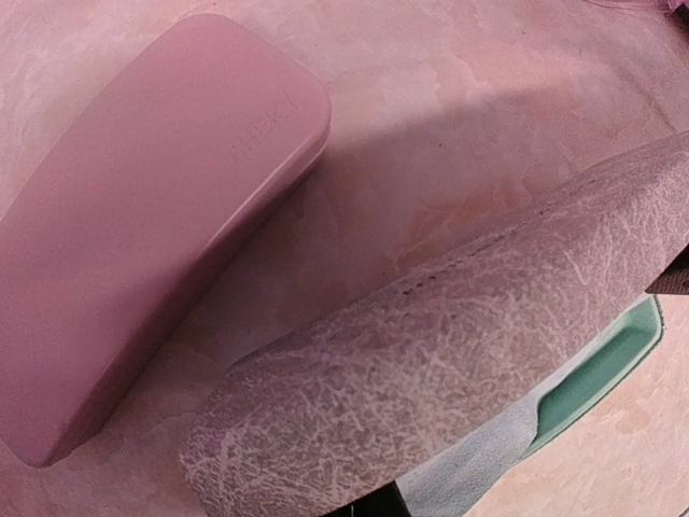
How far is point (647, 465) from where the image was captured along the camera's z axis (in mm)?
138

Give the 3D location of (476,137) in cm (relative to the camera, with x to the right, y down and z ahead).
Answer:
(5.4, -5.0, 14.4)

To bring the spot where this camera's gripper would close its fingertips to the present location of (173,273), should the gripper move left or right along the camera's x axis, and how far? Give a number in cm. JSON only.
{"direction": "left", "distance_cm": 4.7}

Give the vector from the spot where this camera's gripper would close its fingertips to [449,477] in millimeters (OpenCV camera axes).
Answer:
(33, 21, 14)

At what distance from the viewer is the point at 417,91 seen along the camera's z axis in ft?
0.47

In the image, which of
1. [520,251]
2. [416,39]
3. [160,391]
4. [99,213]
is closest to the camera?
[520,251]

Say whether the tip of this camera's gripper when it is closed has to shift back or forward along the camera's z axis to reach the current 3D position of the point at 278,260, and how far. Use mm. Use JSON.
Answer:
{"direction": "forward", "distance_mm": 37}

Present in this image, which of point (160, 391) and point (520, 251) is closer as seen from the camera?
point (520, 251)

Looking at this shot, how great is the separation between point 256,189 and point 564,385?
0.14 meters

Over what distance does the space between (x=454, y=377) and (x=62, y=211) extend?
0.11 meters

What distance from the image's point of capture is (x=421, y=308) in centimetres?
6.1

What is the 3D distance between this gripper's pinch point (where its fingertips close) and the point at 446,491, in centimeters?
4.3

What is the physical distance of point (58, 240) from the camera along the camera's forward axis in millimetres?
92

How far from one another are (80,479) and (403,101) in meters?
0.21

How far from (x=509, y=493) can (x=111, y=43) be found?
0.27 m

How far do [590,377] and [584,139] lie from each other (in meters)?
0.11

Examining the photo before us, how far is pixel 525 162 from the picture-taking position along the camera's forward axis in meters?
0.14

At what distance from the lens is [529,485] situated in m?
0.13

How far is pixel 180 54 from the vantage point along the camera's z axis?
10.3cm

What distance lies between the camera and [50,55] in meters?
0.13

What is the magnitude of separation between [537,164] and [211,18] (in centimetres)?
14.1

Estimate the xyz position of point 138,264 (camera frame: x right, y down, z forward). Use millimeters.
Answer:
(-57, 1, 94)

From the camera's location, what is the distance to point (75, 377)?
0.288 feet

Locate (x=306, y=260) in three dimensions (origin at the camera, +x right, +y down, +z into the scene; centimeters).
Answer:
(-1.4, 0.0, 13.2)

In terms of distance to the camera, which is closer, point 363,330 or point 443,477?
point 363,330

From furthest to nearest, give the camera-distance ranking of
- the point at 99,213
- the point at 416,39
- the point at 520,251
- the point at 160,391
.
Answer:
the point at 416,39, the point at 160,391, the point at 99,213, the point at 520,251

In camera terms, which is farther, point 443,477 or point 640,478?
point 640,478
